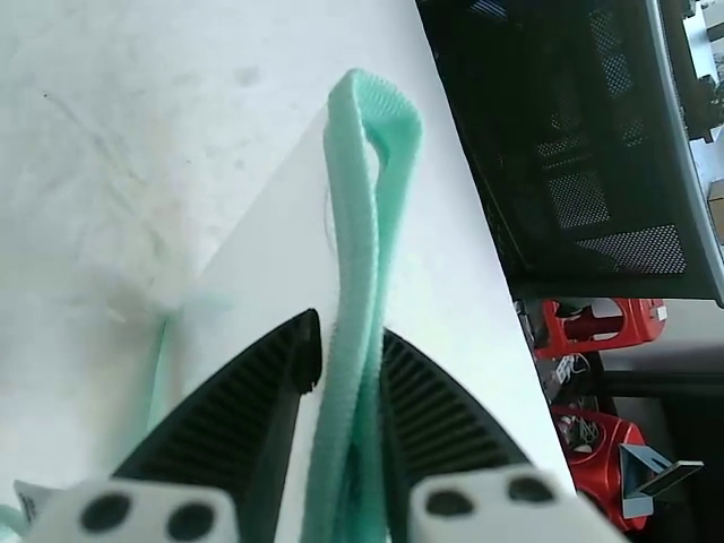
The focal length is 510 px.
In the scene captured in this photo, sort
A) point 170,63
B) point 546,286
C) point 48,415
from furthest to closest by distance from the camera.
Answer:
point 546,286 > point 170,63 > point 48,415

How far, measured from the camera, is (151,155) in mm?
278

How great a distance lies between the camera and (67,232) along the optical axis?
247mm

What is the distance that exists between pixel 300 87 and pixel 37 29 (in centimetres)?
15.3

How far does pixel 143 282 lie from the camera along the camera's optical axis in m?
0.27

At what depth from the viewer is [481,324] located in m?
0.44

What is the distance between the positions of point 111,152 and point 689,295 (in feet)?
1.98

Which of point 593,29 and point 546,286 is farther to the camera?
point 546,286

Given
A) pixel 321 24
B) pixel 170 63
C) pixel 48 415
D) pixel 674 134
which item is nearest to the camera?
pixel 48 415

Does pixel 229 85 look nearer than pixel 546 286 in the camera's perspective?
Yes

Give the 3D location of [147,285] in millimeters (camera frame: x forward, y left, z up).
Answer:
(267, 118, -7)

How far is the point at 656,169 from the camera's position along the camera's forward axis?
546mm

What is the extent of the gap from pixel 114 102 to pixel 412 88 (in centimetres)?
23.6

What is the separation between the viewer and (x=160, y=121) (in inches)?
11.16

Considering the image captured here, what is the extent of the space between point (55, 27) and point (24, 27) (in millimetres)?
14

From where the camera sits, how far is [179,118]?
29.1 centimetres

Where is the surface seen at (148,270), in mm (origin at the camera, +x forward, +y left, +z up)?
(268, 118, 1)

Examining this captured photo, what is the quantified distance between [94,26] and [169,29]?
0.134 feet

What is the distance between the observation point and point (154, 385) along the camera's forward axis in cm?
26.3

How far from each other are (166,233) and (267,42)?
0.15m

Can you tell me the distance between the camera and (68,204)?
249 millimetres

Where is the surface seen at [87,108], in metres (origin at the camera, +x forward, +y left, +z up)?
(0.260, 0.146, 0.083)

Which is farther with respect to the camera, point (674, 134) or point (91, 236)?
point (674, 134)
